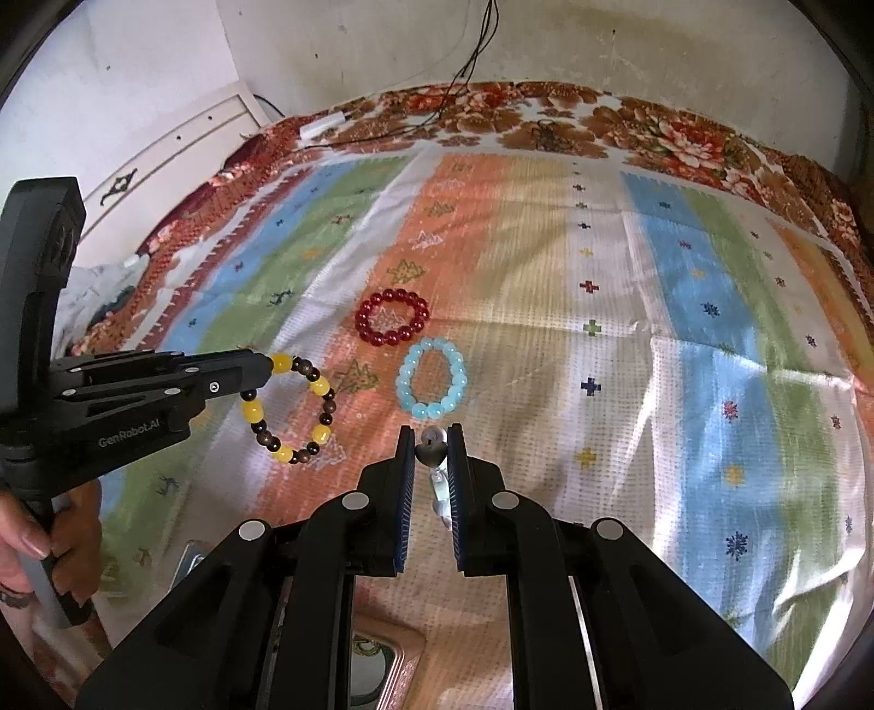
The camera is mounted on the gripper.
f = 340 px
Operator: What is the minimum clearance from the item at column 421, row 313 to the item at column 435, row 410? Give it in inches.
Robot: 0.5 in.
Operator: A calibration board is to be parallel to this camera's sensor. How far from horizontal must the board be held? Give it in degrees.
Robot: 37°.
